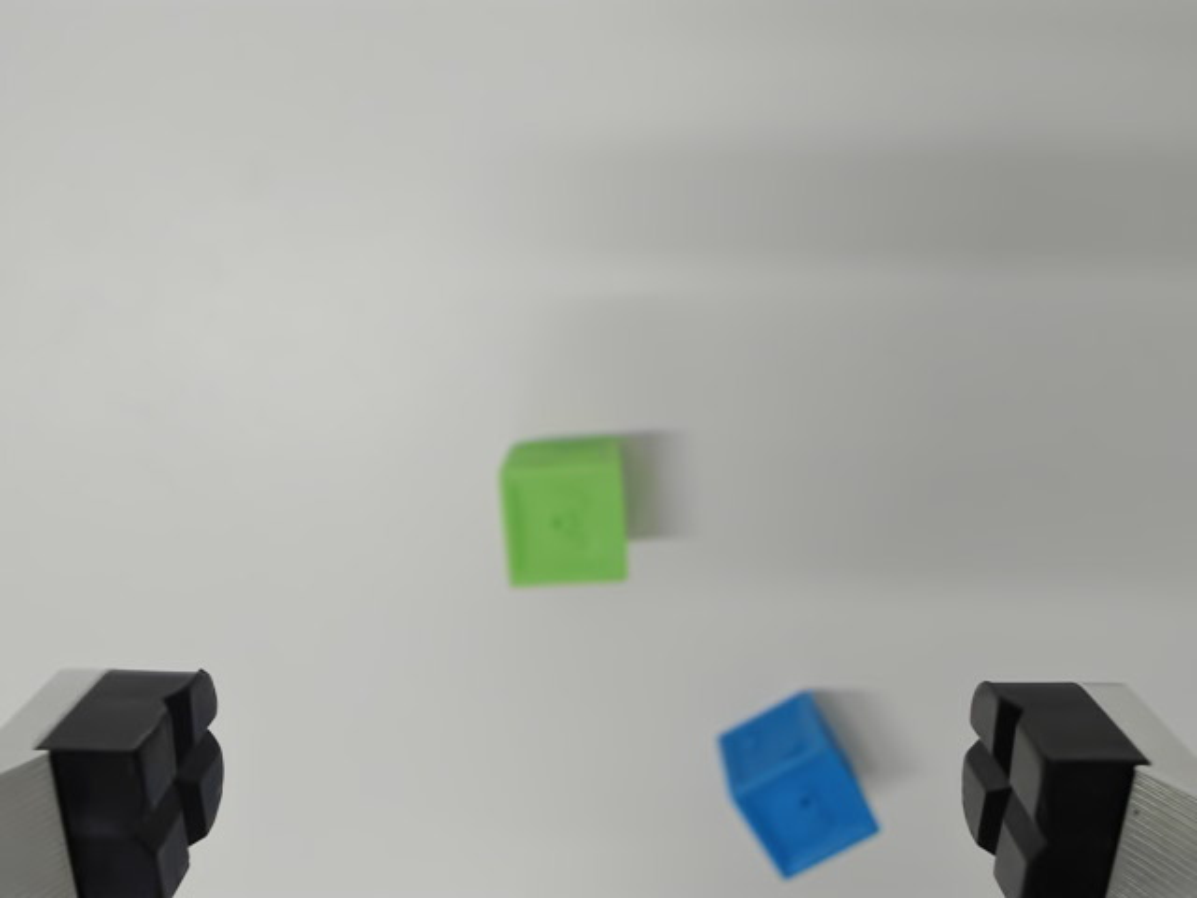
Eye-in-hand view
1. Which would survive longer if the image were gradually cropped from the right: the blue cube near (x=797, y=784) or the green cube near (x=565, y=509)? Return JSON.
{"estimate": "the green cube"}
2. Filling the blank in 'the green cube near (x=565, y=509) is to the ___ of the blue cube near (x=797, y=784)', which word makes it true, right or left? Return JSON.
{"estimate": "left"}
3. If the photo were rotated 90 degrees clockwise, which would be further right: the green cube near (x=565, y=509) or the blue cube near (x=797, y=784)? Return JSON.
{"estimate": "the green cube"}
